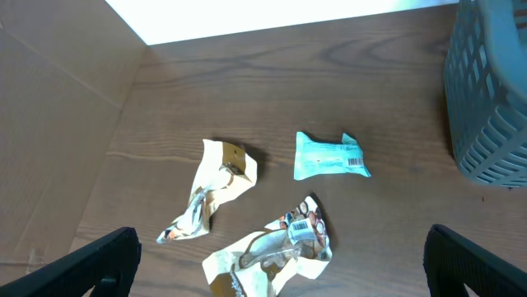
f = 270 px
**Question:** gripper has to go left to reach the tan packet @ [226, 174]?
**Answer:** Yes.

**Question:** Would a move to the left bring the gripper in line with the barcode @ [354, 162]?
**Answer:** No.

**Question:** Project the fingertip-to-barcode @ [354, 162] vector onto the approach axis: how long is it? Answer in cm. Roughly is fine.
**Answer:** 30 cm.

**Question:** Along the tool's pointing axis, how far past the tip is the teal packet @ [323, 157]? Answer in cm. Roughly is fine.
**Answer:** 32 cm.

**Question:** What distance along the pointing axis separates the jaws from the tan packet @ [226, 174]? Answer in cm. Roughly is fine.
**Answer:** 34 cm.

